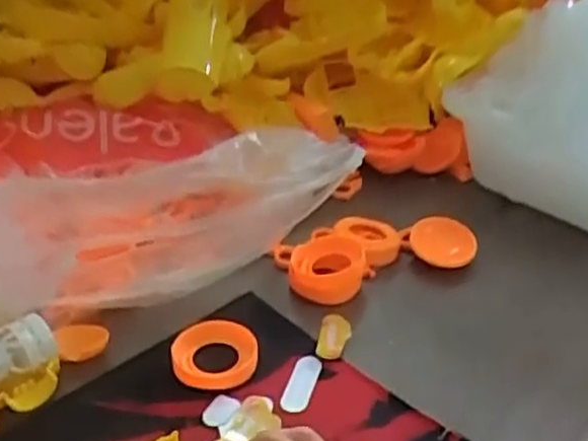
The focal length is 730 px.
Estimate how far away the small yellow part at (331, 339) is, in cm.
52.9
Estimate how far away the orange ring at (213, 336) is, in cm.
50.1
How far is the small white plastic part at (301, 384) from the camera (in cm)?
49.2
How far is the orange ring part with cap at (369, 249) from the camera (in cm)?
60.7
